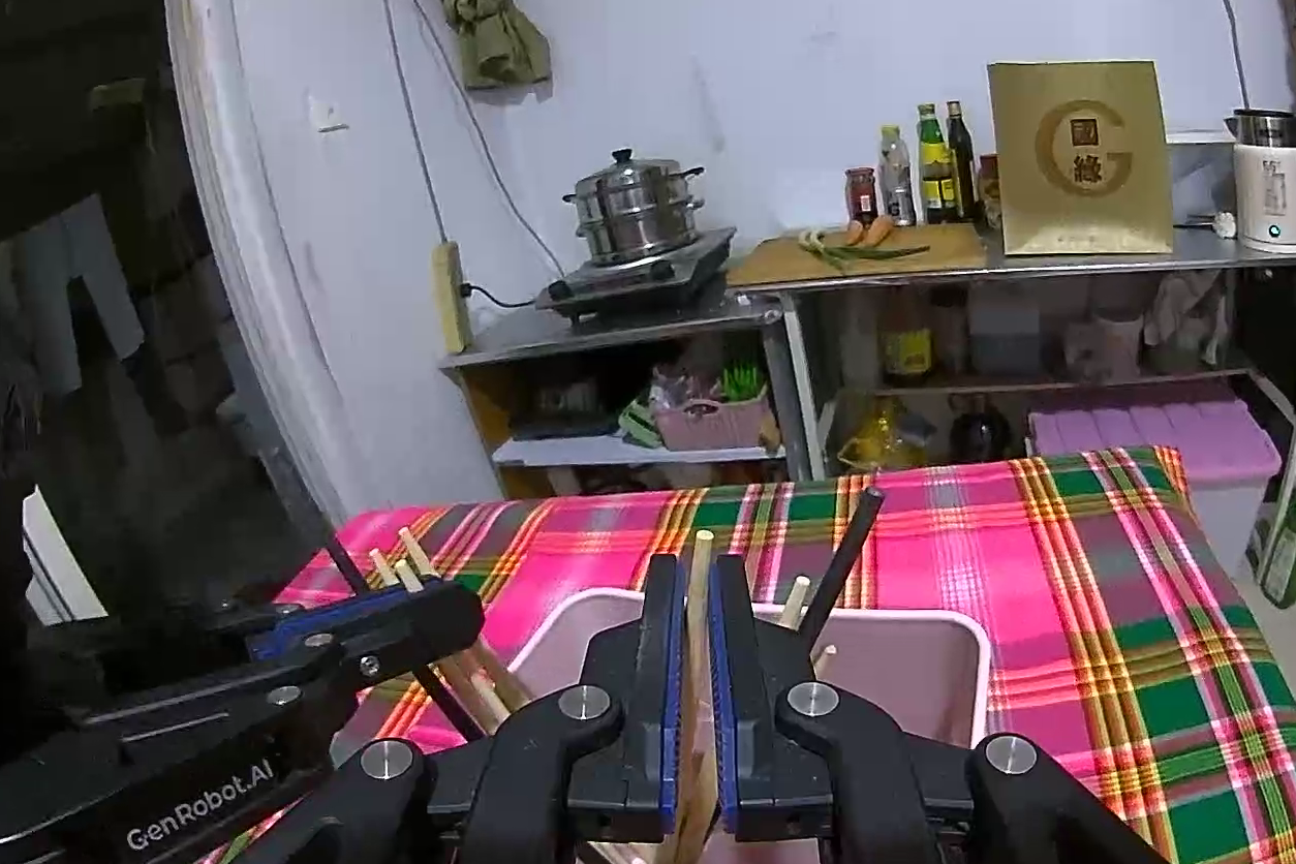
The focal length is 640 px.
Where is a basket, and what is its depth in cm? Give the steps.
Pixel: (702, 425)
Endpoints: (660, 435), (771, 413)
Span in pixels = sqrt((771 - 660)^2 + (435 - 413)^2) = 113 px
Actual span: about 21.8 cm
Depth = focal length * actual span / span in pixels = 640 * 21.8 / 113 = 123.5 cm
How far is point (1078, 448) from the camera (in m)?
1.05
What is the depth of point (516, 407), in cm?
143.7
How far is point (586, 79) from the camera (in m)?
1.40
